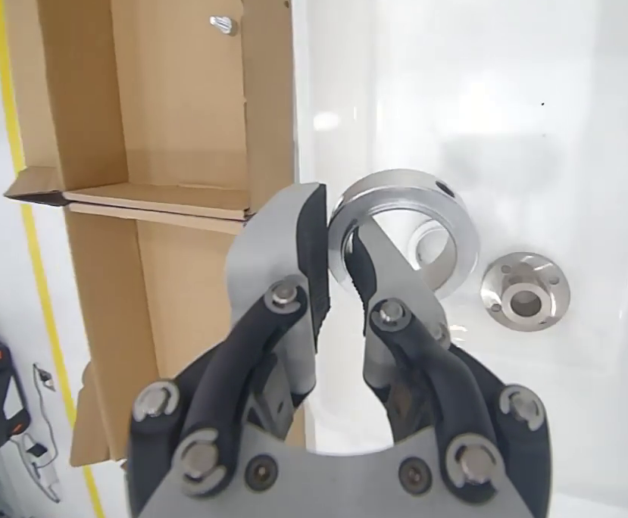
Q: Depth-wise, how much farther is pixel <336, 152> than pixel <467, 65>? (in centimetres) Reply in plain English.
A: The depth of pixel <336, 152> exceeds that of pixel <467, 65> by 5.9 cm.
Q: If I'm looking through this camera, how far away is the flanged hub at <524, 293>? (in centimetres) Reply in plain English.
A: The estimated depth of the flanged hub at <524, 293> from the camera is 22.7 cm.
Q: From the camera, how far is pixel <588, 398>? (in centimetres) Reply in plain English.
A: From the viewpoint of this photo, pixel <588, 398> is 25.1 cm away.
Q: Work out which of pixel <596, 373> and pixel <195, 57> is closer to the camera. Reply in plain English.
A: In the depth comparison of pixel <596, 373> and pixel <195, 57>, the closer one is pixel <596, 373>.
Q: Would pixel <108, 509> be more than 100 cm from the camera in this shot? Reply YES or NO.
A: YES
